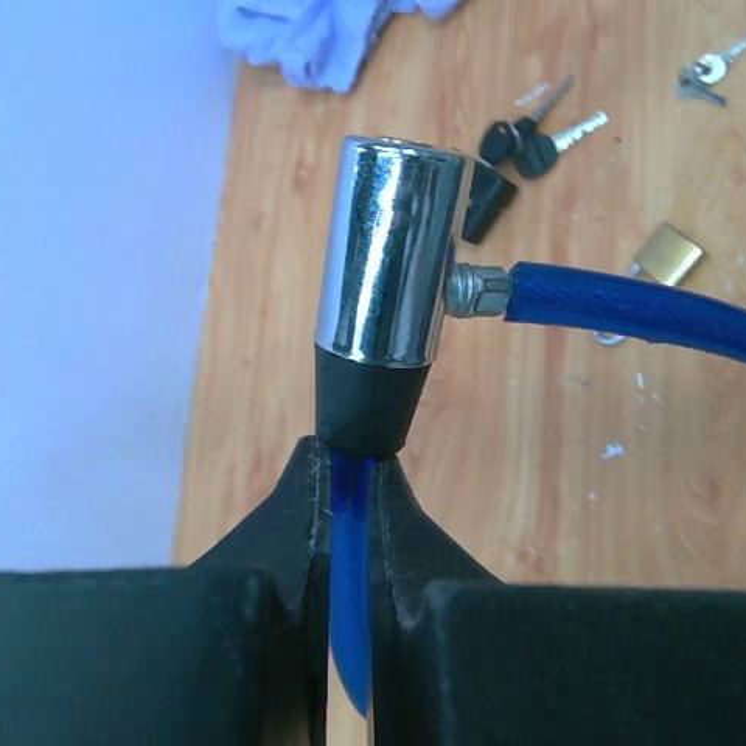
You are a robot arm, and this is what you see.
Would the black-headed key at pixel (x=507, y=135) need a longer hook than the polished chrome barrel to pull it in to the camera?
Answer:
Yes.
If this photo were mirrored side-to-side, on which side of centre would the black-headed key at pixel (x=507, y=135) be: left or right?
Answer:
Left.
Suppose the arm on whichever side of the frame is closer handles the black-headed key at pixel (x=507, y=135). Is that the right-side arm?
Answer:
Yes.
